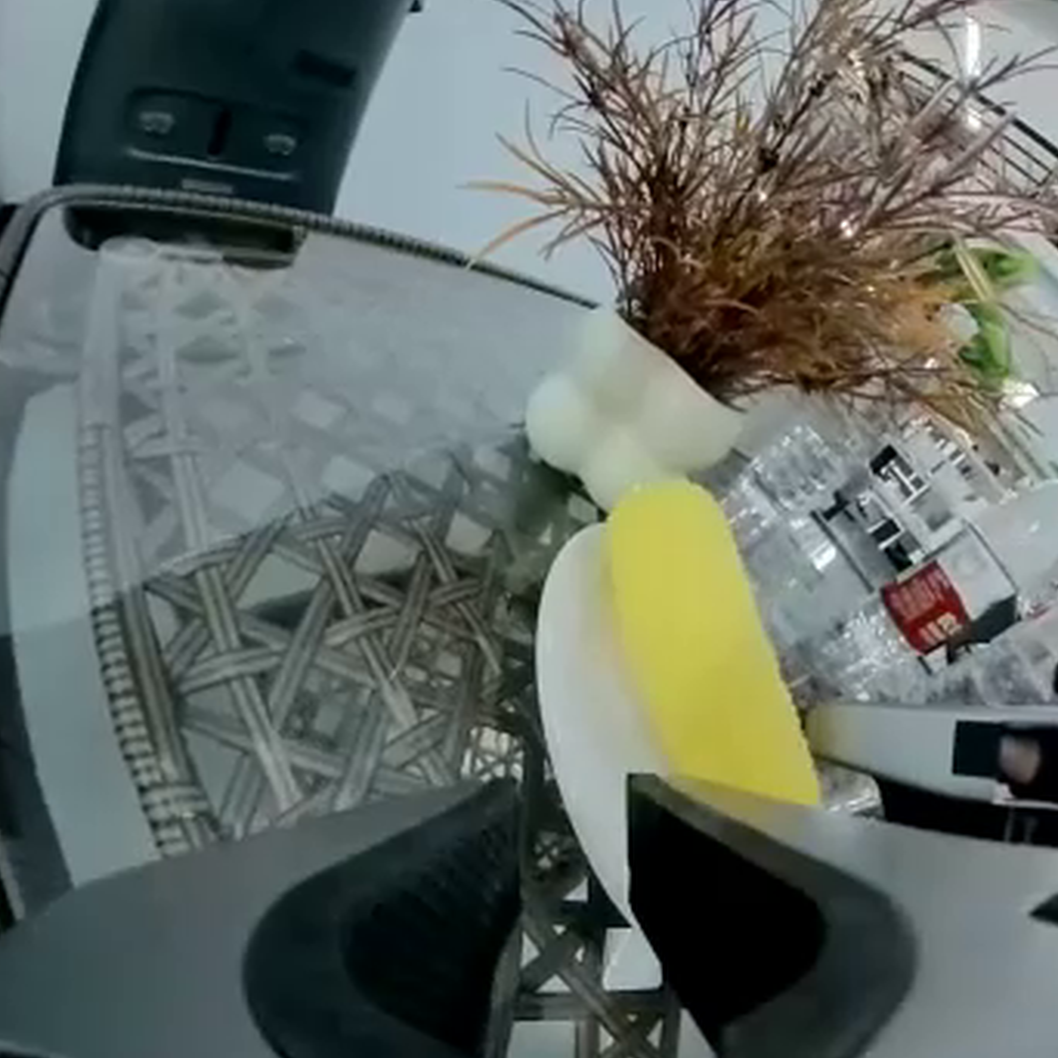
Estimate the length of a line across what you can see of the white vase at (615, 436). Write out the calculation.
Real span ≈ 6.9 cm
Opposite edges: (580, 481), (674, 363)
Apparent span = √((674 − 580)² + (481 − 363)²) = 151 px
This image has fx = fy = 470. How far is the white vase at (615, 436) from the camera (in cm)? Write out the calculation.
Depth = focal length × real span ÷ apparent span = 470 × 6.9 ÷ 151 = 21.5 cm
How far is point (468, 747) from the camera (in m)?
0.14
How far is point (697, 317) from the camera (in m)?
0.17
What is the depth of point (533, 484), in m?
0.24
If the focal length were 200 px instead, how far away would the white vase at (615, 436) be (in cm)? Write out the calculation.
Depth = focal length × real span ÷ apparent span = 200 × 6.9 ÷ 151 = 9.1 cm
